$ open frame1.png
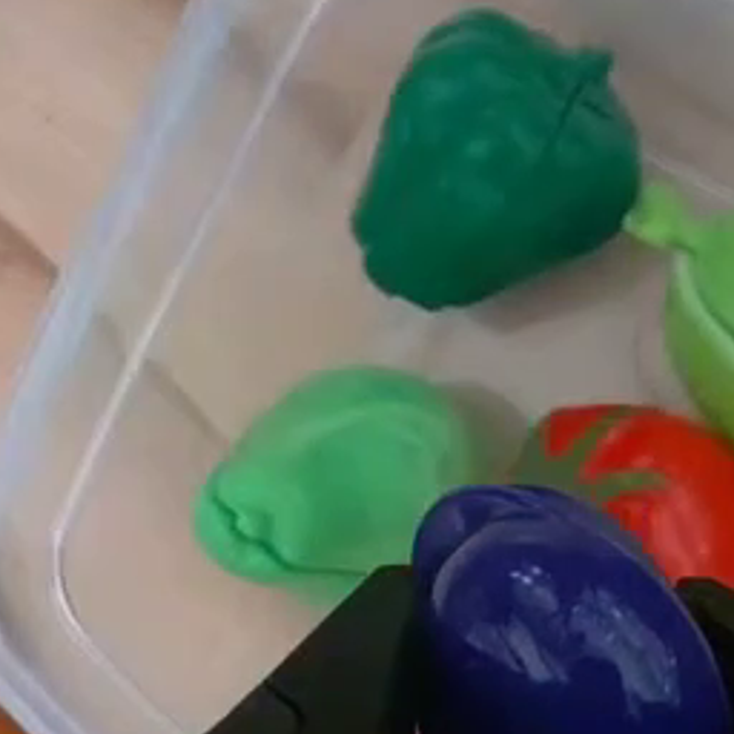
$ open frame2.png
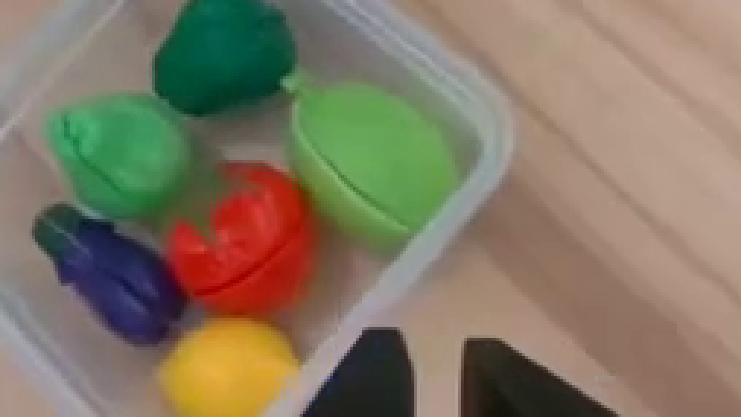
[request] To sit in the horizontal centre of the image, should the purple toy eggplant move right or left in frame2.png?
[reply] right
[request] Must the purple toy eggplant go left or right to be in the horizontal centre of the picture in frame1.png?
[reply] left
